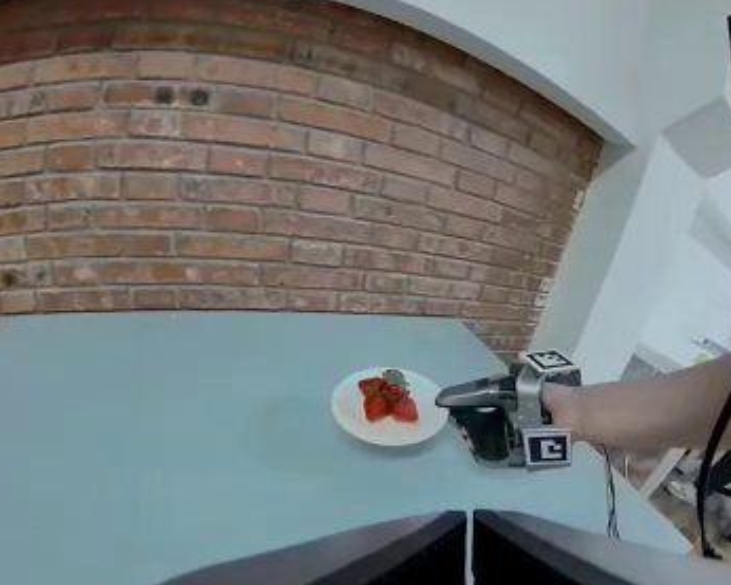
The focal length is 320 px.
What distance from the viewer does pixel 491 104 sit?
2.374ft

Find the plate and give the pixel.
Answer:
(387, 436)

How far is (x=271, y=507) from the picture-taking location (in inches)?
12.31

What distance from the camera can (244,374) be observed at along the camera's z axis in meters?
0.542

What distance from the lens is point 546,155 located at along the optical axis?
2.623 ft

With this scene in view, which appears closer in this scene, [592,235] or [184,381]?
[184,381]

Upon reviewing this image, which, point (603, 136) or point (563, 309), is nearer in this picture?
point (603, 136)

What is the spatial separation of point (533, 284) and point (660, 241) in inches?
18.48

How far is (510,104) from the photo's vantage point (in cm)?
72.9

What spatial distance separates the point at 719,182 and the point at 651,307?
0.838 meters

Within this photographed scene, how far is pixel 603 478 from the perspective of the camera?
1.159 ft

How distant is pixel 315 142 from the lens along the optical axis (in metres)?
0.687

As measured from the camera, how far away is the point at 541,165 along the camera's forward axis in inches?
31.90

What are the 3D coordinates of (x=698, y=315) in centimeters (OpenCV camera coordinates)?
(222.7, 3.9, 142.3)

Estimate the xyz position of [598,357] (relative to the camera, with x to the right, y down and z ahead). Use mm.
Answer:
(805, 206, 895)

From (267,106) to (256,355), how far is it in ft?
1.589

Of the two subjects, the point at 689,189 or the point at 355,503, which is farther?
the point at 689,189

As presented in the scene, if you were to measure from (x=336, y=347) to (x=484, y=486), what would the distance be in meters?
0.406
